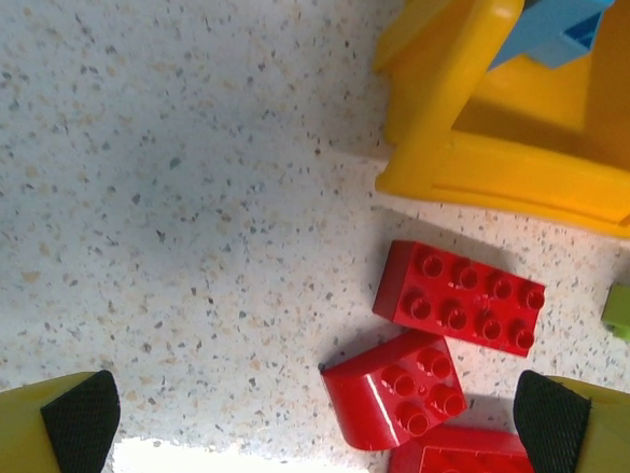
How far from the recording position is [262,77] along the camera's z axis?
6.31 inches

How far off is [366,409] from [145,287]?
0.093 m

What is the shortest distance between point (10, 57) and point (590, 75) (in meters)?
0.239

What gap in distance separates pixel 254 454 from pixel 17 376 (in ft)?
0.289

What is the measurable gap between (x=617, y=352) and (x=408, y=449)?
0.407 ft

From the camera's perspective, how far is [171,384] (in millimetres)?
152

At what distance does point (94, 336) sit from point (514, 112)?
0.194m

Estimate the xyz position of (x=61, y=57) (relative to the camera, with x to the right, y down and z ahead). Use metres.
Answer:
(-0.087, -0.061, 0.142)

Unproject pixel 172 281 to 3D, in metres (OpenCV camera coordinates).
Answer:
(-0.052, 0.016, 0.152)

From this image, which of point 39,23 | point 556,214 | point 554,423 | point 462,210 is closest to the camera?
point 554,423

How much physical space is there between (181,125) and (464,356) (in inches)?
5.96

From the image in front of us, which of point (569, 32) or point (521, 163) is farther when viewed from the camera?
point (569, 32)

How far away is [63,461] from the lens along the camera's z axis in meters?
0.074

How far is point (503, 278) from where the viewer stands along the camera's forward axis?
16.3 centimetres

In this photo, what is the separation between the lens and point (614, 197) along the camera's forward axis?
0.157m

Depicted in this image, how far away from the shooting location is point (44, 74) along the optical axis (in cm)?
14.1

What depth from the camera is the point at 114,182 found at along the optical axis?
0.481ft

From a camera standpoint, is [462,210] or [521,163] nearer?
[521,163]

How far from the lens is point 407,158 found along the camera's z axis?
133mm

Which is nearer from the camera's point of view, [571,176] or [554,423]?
[554,423]

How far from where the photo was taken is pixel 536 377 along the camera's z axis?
3.38 inches

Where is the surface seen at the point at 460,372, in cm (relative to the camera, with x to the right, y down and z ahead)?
(6.4, 6.0, 18.4)

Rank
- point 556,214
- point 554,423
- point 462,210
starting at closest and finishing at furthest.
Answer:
point 554,423 < point 556,214 < point 462,210
